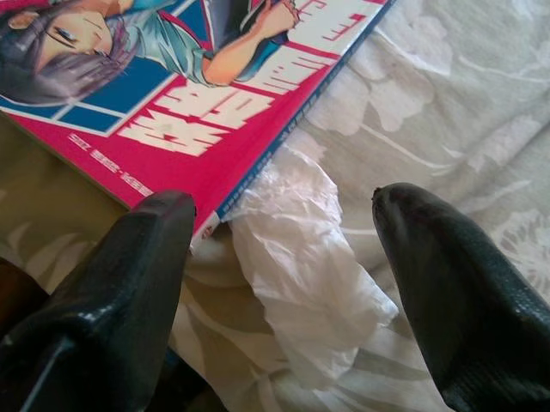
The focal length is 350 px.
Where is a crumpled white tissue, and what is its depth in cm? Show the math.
Pixel: (301, 258)
Edge pixels: (261, 173), (354, 359)
Size in the image = √((354 - 261)² + (359 - 173)²) = 208 px
True size ≈ 7.6 cm
Depth = focal length × true size / size in the image = 350 × 7.6 / 208 = 12.8 cm
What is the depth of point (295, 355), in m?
0.12
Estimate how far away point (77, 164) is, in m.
0.12
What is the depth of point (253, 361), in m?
0.14
